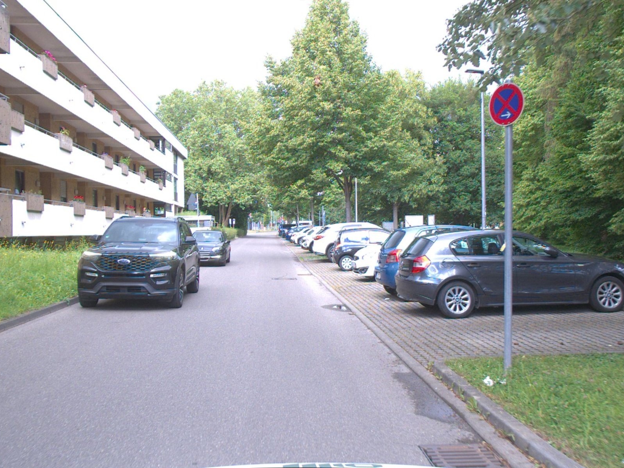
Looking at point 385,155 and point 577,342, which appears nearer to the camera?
point 577,342

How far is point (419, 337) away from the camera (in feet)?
29.3

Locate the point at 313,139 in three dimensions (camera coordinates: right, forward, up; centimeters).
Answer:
(6, 2823, 406)

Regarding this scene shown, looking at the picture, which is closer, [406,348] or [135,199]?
[406,348]

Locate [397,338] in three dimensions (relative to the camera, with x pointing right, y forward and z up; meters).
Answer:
(1.20, 8.86, -1.40)

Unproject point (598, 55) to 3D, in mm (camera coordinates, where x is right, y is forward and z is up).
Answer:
(2943, 6508, 1740)

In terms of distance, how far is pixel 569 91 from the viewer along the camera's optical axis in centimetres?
2636

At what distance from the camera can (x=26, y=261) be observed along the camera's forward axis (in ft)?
52.7

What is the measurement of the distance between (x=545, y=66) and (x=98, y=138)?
34.6 m

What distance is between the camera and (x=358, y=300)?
1372 cm

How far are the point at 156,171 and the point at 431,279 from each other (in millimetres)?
50610

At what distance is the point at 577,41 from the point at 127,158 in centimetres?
4580

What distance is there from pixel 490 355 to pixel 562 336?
2181 mm

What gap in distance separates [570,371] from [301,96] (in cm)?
2330

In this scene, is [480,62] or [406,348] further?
[406,348]

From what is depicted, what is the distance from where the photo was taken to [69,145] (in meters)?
28.1

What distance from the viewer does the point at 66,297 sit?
41.2 feet

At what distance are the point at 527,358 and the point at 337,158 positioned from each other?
22.6 metres

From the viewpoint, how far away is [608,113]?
16.0 m

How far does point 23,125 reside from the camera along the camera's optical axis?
22.8 meters

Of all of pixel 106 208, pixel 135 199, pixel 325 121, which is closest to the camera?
pixel 325 121

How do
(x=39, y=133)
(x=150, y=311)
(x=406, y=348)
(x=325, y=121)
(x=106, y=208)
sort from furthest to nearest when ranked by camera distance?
1. (x=106, y=208)
2. (x=325, y=121)
3. (x=39, y=133)
4. (x=150, y=311)
5. (x=406, y=348)

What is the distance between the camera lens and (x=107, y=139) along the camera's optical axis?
3670 centimetres
